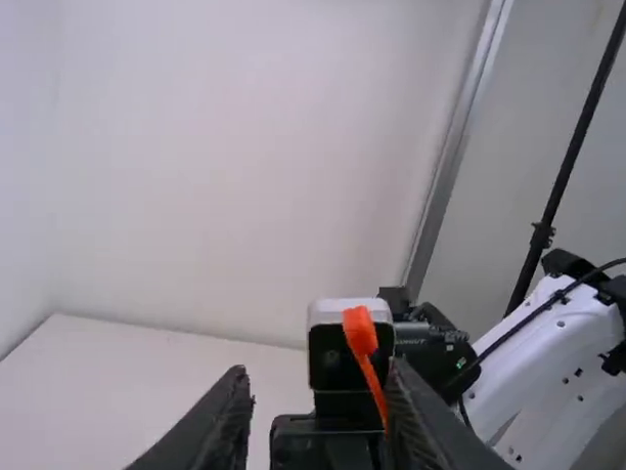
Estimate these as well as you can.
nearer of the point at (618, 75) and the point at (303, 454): point at (303, 454)
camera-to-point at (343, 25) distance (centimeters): 79.7
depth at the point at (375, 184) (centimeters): 89.2
